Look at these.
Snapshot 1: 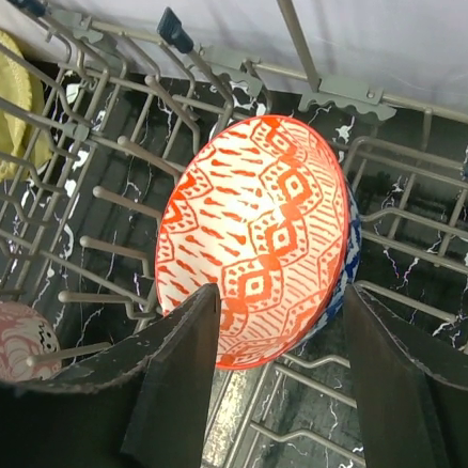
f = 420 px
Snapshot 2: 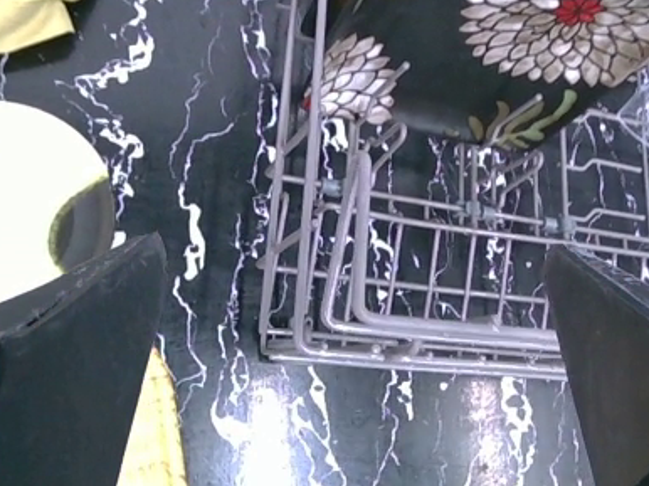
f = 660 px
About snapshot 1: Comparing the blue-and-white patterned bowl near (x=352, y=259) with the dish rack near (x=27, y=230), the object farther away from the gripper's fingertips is the dish rack.
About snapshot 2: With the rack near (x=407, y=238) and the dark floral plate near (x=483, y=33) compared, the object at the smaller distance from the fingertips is the dark floral plate.
